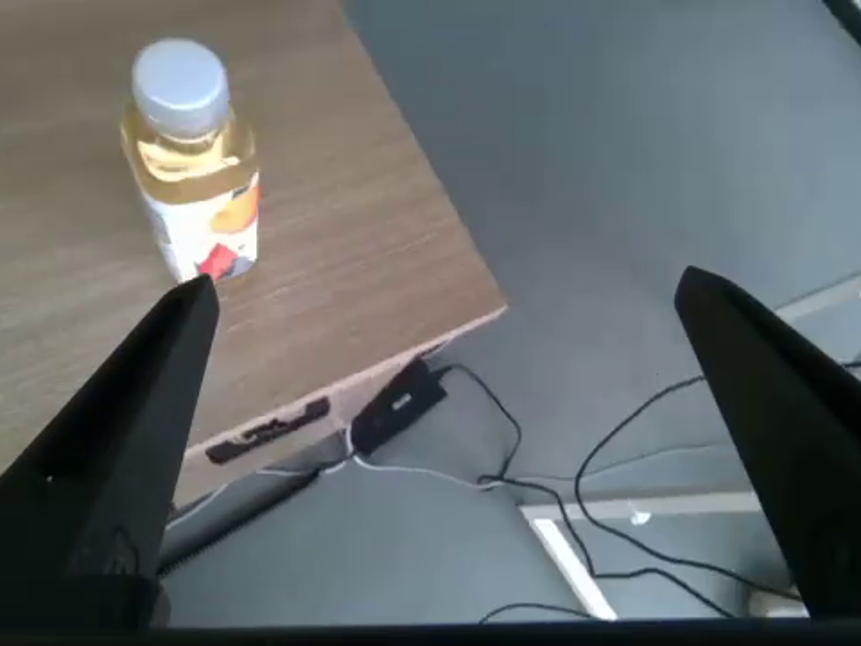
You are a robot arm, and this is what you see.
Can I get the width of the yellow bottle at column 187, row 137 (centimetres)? 6.0 centimetres, roughly.
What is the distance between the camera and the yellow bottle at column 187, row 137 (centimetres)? Maybe 26.4 centimetres.
